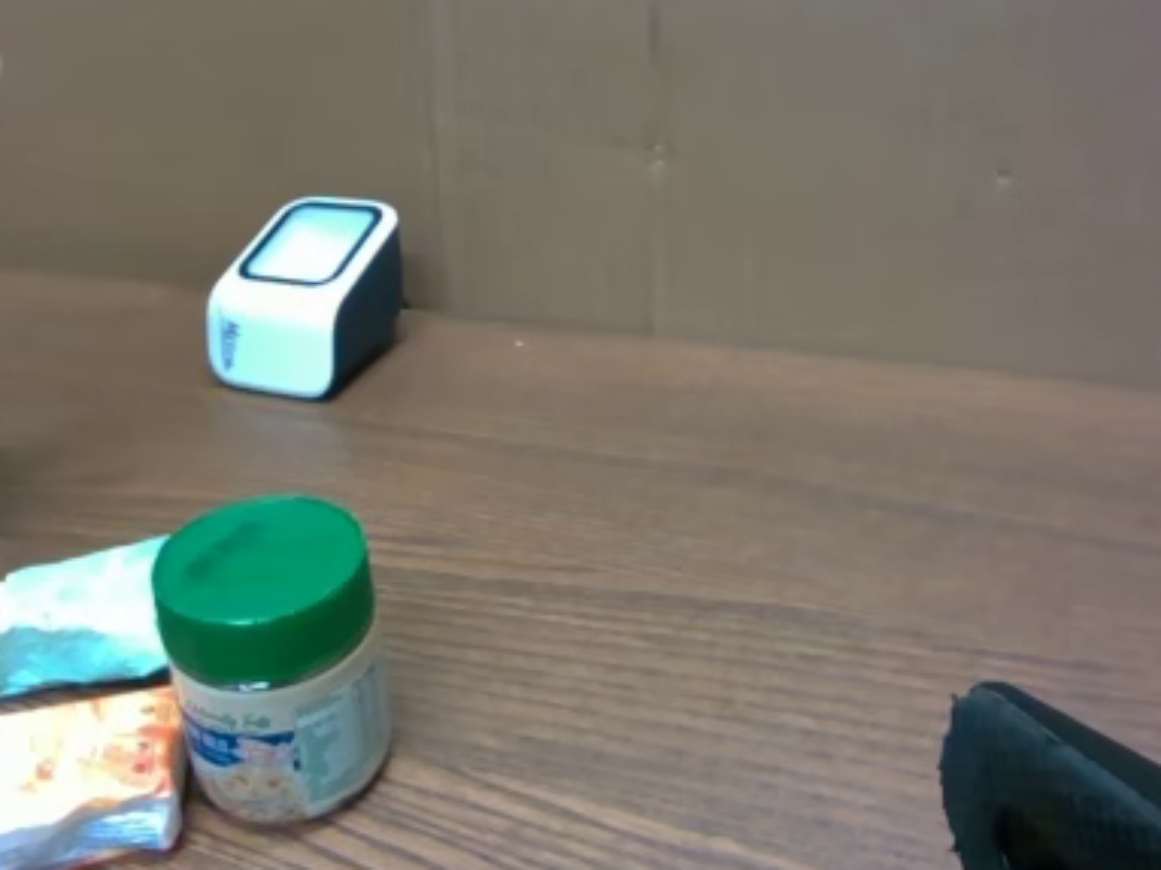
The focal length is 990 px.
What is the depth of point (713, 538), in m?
0.44
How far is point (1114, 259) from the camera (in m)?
0.53
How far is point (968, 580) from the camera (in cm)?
40.4
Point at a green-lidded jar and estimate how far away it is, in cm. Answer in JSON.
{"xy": [262, 577], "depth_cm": 29.2}
